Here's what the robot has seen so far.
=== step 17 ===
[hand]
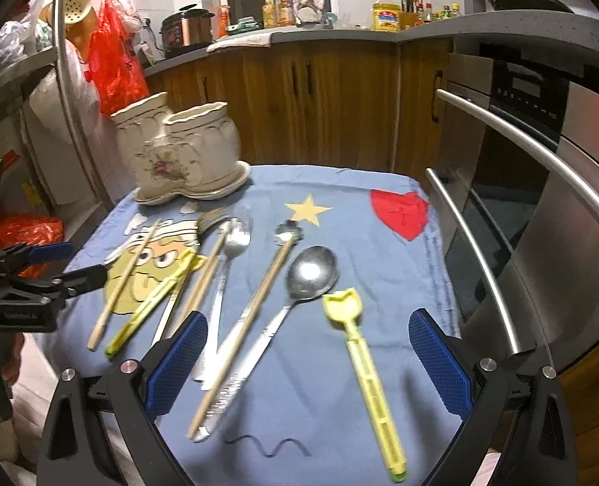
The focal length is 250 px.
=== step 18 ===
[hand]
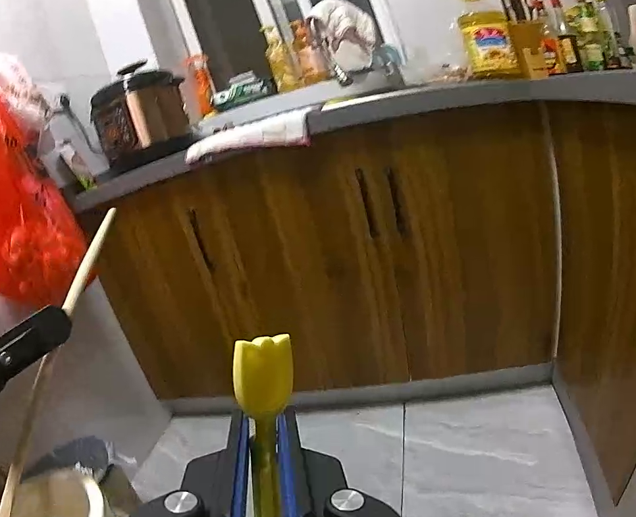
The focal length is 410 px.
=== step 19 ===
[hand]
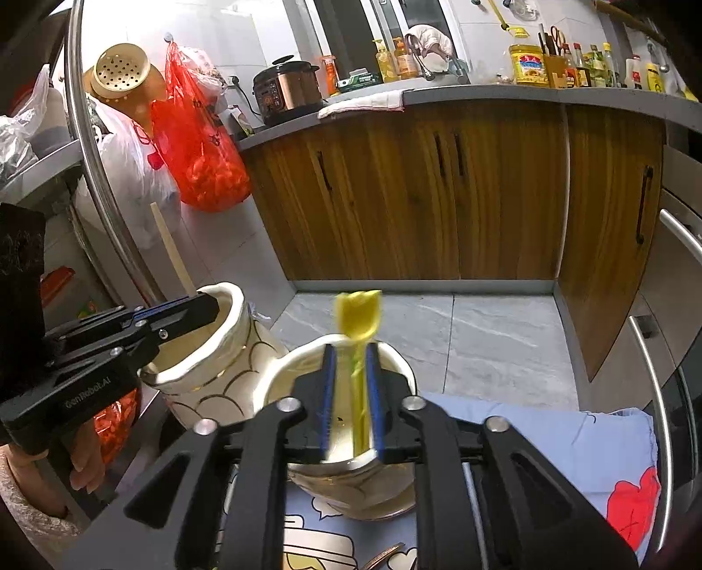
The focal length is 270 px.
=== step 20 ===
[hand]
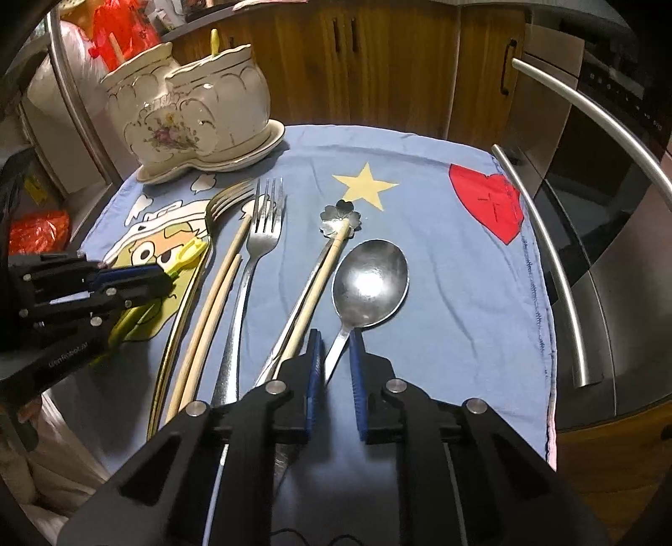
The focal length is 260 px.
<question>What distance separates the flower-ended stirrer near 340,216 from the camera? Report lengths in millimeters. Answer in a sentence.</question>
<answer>The flower-ended stirrer near 340,216 is at a depth of 174 millimeters.</answer>
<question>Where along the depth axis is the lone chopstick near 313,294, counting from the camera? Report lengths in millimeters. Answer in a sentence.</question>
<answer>The scene depth at the lone chopstick near 313,294 is 141 millimeters.</answer>
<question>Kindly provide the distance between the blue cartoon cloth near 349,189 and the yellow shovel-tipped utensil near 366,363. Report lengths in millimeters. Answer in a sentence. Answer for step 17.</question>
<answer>From the blue cartoon cloth near 349,189 to the yellow shovel-tipped utensil near 366,363 it is 211 millimeters.</answer>
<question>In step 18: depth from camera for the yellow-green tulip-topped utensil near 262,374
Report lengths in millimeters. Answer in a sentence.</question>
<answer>The z-distance from the camera to the yellow-green tulip-topped utensil near 262,374 is 113 millimeters.</answer>
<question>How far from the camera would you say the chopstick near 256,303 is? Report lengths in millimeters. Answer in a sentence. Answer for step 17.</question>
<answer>From where the picture was taken, the chopstick near 256,303 is about 188 millimeters away.</answer>
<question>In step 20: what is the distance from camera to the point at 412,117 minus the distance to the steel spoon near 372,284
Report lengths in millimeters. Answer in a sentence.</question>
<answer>Seen from the camera, the point at 412,117 lies further off than the steel spoon near 372,284 by about 743 millimeters.</answer>
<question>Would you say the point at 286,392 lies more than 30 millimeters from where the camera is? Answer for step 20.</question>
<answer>yes</answer>
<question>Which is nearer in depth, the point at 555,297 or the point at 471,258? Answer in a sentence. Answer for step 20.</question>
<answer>Comparing the point at 555,297 with the point at 471,258, the nearer to the camera is the point at 471,258.</answer>
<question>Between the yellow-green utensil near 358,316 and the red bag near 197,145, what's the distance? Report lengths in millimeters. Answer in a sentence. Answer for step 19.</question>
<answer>The red bag near 197,145 lies at a distance from the yellow-green utensil near 358,316 of about 849 millimeters.</answer>
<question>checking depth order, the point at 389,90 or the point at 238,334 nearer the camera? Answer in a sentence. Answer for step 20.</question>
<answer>Of the point at 238,334 and the point at 389,90, the one nearer the lens is the point at 238,334.</answer>
